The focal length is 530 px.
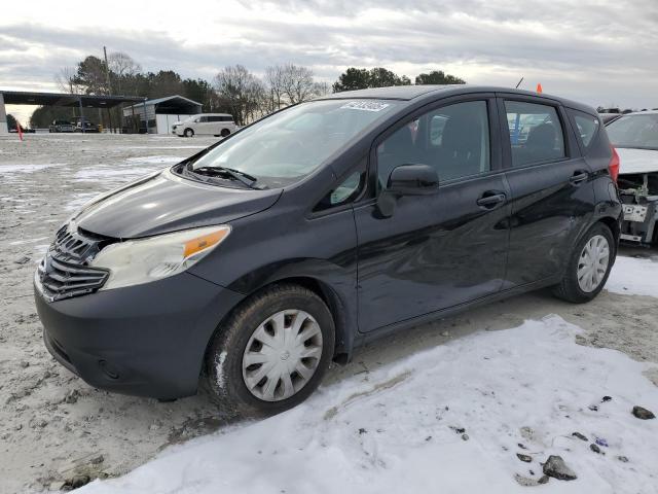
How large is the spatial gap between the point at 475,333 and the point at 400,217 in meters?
1.26

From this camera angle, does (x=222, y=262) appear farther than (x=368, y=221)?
No

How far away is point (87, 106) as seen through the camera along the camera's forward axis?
205 ft

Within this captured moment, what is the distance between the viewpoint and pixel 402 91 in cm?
355

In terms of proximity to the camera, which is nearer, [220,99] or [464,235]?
[464,235]

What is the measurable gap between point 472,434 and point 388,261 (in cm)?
99

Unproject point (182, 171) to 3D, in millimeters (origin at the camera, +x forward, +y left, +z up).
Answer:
(3570, 989, 510)

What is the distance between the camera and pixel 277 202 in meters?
2.68

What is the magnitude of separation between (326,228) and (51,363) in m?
1.94

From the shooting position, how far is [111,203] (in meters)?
3.05

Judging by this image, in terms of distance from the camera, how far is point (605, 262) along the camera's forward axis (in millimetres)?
4508

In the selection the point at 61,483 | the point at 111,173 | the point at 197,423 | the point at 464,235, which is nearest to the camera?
the point at 61,483

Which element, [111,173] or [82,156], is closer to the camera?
[111,173]

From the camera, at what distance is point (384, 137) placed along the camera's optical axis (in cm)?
306

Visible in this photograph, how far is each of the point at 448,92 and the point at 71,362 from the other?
272 centimetres

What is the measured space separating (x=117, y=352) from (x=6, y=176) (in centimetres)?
1134

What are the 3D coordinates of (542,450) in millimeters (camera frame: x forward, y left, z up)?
(2480, -1000, -952)

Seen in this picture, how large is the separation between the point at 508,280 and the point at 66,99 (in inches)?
2429

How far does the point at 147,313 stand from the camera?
92.0 inches

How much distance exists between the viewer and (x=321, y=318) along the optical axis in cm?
277

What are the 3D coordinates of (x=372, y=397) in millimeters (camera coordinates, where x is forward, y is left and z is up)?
(2914, -241, -830)

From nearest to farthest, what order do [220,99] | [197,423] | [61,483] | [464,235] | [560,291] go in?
[61,483]
[197,423]
[464,235]
[560,291]
[220,99]

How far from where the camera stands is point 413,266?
3.11 metres
